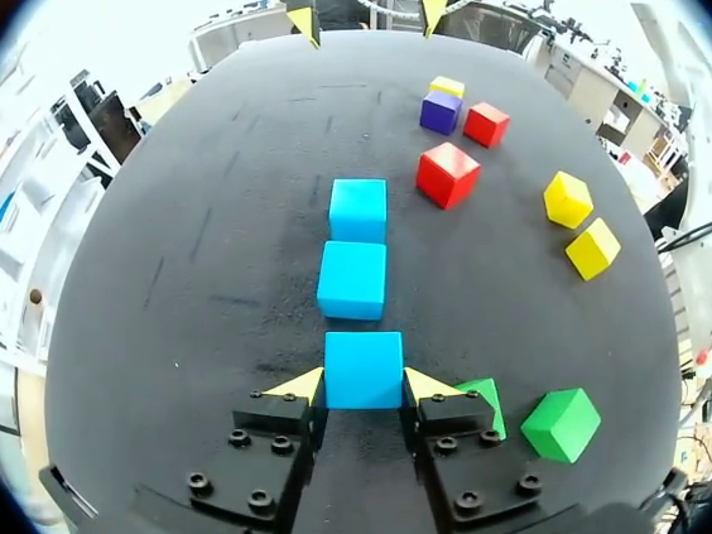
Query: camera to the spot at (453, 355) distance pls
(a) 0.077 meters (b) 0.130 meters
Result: b
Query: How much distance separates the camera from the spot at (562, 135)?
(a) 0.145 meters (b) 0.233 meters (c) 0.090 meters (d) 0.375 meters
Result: b
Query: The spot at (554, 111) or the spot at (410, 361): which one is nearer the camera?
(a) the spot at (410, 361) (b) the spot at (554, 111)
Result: a
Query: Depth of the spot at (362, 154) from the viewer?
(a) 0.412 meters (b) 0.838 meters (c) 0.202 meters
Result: c
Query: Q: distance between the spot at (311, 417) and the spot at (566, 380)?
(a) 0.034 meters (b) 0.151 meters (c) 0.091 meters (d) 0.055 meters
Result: b
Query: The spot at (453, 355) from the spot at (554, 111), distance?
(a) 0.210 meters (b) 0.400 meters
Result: b
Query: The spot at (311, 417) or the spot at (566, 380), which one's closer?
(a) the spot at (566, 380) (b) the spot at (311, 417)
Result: b
